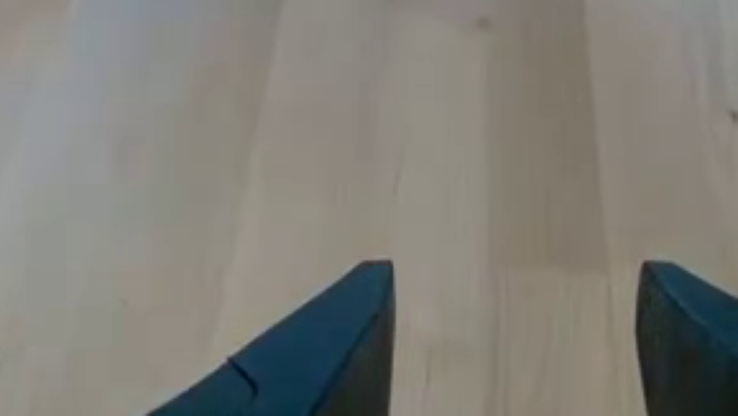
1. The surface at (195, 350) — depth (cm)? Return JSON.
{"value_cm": 29.0}
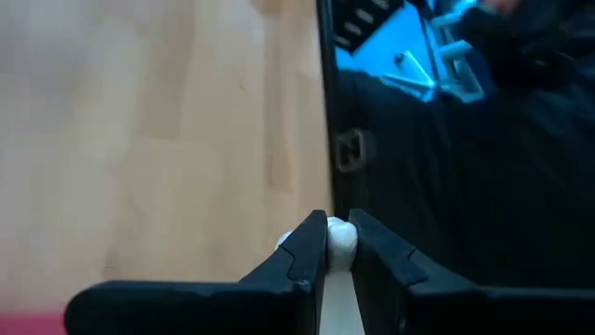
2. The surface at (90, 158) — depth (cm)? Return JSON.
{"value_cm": 26.4}
